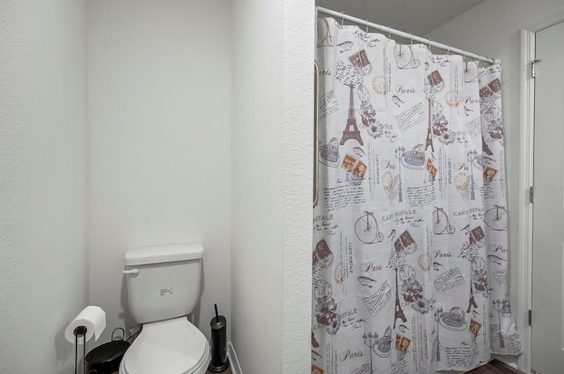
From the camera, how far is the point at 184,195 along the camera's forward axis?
1682 millimetres

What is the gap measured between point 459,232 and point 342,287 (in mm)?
877

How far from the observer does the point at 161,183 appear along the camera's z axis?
5.37 feet

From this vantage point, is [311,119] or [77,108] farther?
[77,108]

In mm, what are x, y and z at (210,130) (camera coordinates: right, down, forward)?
(-466, -369, 1716)

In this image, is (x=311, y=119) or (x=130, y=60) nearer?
(x=311, y=119)

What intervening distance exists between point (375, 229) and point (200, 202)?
1092 mm

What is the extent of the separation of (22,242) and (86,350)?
982 millimetres

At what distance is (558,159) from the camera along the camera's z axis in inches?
59.3

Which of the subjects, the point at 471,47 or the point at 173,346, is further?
the point at 471,47

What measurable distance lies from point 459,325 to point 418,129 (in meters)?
1.20

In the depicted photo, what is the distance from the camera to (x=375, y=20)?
2.10 metres

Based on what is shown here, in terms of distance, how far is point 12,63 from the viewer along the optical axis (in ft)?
2.64

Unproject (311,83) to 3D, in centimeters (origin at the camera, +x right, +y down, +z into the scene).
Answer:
(10, -36, 90)

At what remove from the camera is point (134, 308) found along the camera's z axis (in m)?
1.45

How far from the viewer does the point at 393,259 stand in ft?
4.51

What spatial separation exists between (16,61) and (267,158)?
0.85 meters

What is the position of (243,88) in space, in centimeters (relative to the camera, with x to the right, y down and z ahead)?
(-21, -54, 143)

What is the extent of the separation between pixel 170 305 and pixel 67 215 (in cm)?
72

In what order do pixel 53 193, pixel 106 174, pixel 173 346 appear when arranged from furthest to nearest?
pixel 106 174
pixel 173 346
pixel 53 193

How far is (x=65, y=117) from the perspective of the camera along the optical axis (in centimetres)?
118

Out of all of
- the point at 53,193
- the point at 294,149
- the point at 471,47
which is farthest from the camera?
the point at 471,47

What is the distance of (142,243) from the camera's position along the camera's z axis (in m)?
1.61
